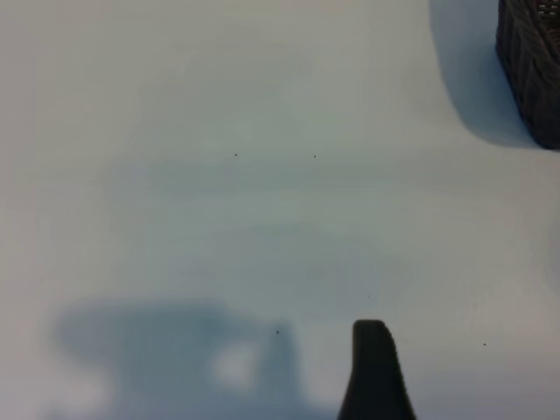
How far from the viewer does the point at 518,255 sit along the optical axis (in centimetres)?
32.5

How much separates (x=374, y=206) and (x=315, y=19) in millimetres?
211

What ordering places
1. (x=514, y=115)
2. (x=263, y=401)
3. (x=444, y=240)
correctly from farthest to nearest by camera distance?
(x=514, y=115) → (x=444, y=240) → (x=263, y=401)

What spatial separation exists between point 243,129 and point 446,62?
20.0 cm

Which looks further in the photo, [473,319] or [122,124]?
[122,124]

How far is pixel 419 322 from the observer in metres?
0.299

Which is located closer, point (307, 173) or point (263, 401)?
point (263, 401)

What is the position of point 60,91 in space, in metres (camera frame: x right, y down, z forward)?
(-0.193, -0.092, 0.391)

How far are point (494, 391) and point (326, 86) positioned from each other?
0.266m

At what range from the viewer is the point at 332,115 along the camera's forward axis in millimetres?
385

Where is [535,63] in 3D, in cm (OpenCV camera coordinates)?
(18.6, -10.1, 34.0)

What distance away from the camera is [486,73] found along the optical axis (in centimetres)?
41.3

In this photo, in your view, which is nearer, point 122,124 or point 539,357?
point 539,357

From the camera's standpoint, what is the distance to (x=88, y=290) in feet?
1.001

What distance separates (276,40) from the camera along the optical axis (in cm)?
42.8

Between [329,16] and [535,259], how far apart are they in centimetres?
28.8

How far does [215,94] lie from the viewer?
0.394m

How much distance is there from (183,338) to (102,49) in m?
0.278

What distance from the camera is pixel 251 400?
274mm

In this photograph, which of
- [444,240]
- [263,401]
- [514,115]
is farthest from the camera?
[514,115]

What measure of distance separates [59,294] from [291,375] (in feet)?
0.533

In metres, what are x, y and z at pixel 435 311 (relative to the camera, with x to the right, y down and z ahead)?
(0.100, 0.075, 0.303)

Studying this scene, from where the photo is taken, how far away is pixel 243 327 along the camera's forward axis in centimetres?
29.5
